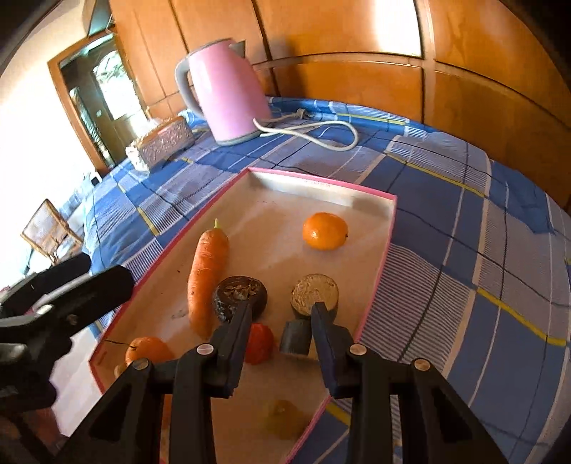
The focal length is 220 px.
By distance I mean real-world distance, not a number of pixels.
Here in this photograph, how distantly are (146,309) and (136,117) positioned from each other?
3.974 meters

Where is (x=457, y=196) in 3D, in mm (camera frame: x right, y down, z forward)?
(230, -68, 211)

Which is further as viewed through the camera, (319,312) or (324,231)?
(324,231)

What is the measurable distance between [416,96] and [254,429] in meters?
0.523

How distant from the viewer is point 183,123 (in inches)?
18.59

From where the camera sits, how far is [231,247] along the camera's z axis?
0.729ft

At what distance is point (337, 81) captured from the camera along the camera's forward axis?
14.19 inches

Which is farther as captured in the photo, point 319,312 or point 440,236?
point 440,236

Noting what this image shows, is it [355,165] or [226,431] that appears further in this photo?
[355,165]

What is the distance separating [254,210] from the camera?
253 millimetres

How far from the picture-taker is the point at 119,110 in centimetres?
239.6

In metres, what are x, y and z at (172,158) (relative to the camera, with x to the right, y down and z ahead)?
(-0.279, -0.235, 0.486)

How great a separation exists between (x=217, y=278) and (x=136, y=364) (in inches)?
4.89

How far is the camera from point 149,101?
934 mm

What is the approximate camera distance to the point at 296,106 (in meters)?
0.458

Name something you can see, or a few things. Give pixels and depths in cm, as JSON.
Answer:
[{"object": "small dark block", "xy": [296, 337], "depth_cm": 12.9}]

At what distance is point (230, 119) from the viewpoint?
383mm

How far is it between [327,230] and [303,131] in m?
0.297
